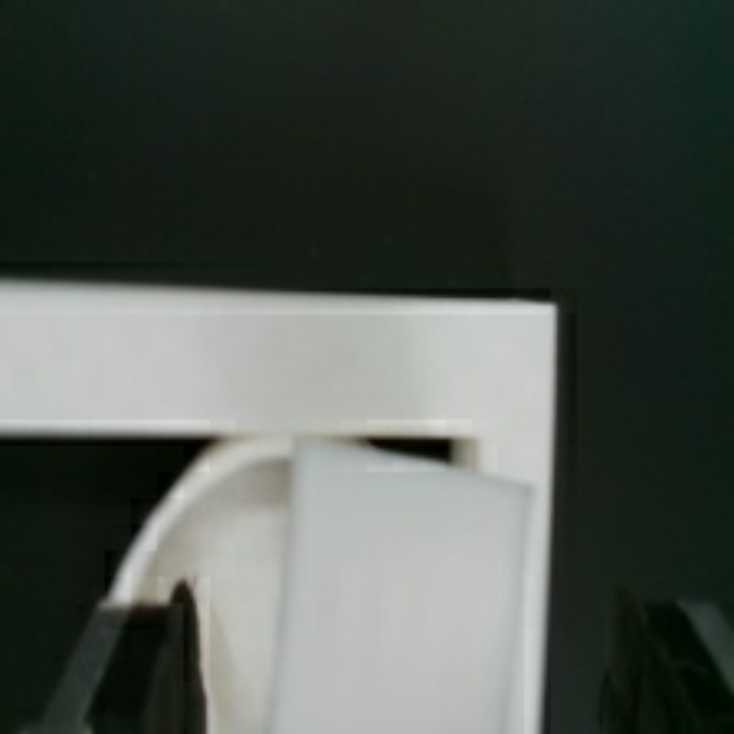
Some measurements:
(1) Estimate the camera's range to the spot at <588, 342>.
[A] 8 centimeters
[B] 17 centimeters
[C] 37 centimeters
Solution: B
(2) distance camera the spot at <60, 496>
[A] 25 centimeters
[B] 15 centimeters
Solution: B
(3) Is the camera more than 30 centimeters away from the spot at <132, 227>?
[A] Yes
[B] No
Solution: B
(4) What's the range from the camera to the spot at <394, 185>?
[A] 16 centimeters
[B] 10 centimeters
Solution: A
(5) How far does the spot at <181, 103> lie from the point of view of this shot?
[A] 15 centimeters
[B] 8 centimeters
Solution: A
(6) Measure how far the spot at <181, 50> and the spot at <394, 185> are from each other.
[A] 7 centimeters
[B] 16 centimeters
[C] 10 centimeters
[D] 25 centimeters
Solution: A
